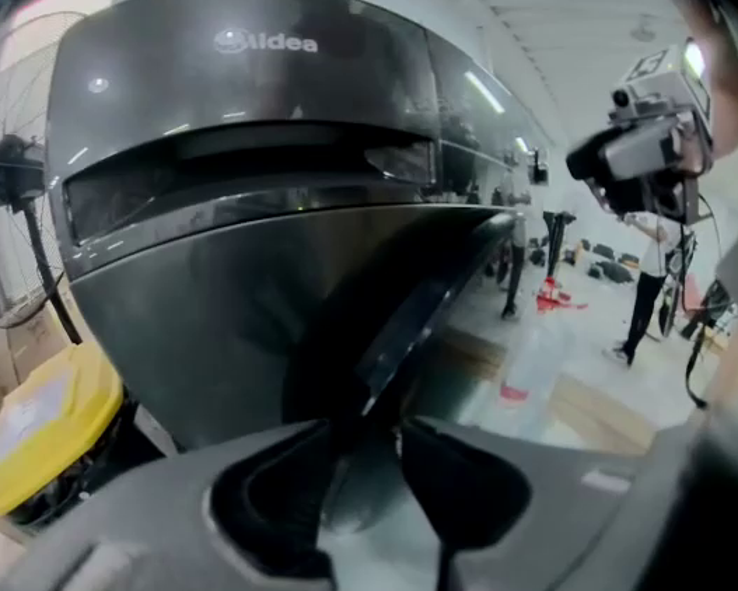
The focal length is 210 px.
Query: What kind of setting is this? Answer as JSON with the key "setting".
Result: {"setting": "large indoor room with white walls and a pale floor"}
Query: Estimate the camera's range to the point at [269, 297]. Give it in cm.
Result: 9.7 centimeters.
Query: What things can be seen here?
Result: In view are a dark Midea appliance, a yellow lid, a clear plastic bottle, a fan, a gripper, another device with cables, and people in the background.
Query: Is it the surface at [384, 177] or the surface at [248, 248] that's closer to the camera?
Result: The surface at [248, 248].
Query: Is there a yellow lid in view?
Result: Yes, there is a yellow lid at the lower left.
